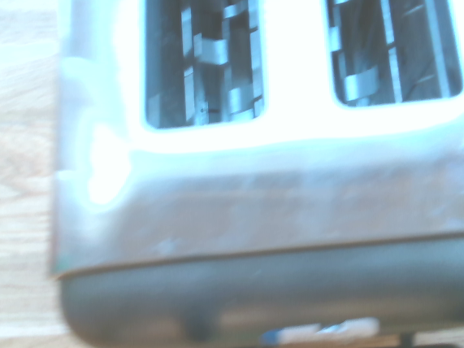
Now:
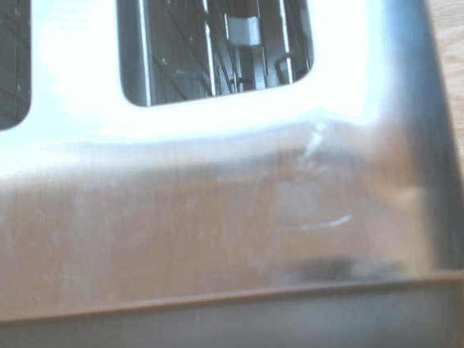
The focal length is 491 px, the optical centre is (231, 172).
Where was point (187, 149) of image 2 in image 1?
[381, 139]
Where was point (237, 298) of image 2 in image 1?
[419, 236]
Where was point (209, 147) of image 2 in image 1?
[397, 138]
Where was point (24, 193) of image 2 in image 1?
[264, 165]
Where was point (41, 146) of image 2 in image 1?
[274, 135]
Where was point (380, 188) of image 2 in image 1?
out of view
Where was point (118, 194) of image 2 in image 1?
[333, 167]
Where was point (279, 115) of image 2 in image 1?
[444, 119]
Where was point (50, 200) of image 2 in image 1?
[284, 170]
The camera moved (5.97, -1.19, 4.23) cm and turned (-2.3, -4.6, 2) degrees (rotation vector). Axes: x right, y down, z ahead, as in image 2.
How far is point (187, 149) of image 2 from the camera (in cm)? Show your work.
Match in image 1: (381, 139)
Lens distortion: small
Corrected for the turn = (381, 139) rotated by (2.3, 4.6, -2) degrees = (424, 112)
Parallax in x = 424 - 187 = 237 px
Pixels from centre = 424 - 231 = 193 px
Depth = (focal length × move right - pixels from centre × move ahead) / parallax = (491 × 5.97 - 193 × 4.23) / 237 = (2931.27 - 816.39) / 237 = 2114.88 / 237 = 8.9 cm
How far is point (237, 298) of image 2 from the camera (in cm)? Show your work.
Match in image 1: (419, 236)
Lens distortion: small
Corrected for the turn = (419, 236) rotated by (2.3, 4.6, -2) degrees = (467, 210)
Parallax in x = 467 - 237 = 230 px
Pixels from centre = 467 - 231 = 236 px
Depth = (focal length × move right - pixels from centre × move ahead) / parallax = (491 × 5.97 - 236 × 4.23) / 230 = (2931.27 - 998.28) / 230 = 1932.99 / 230 = 8.4 cm
